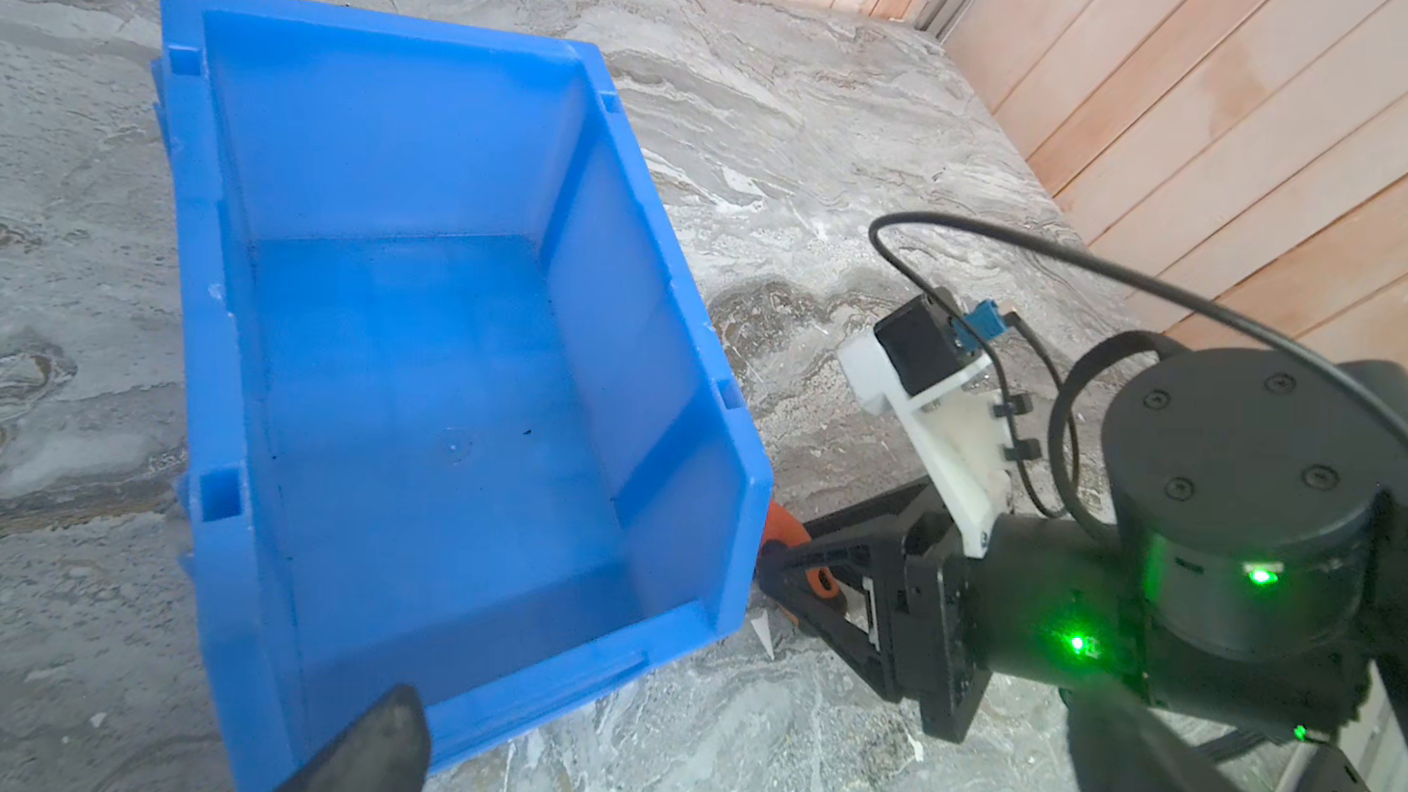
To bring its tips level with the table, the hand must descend 7.6 inches.
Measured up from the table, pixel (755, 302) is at 0.0 inches.
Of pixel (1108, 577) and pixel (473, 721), pixel (1108, 577) is higher.
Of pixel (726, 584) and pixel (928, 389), pixel (928, 389) is higher.
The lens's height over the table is 11.4 inches.
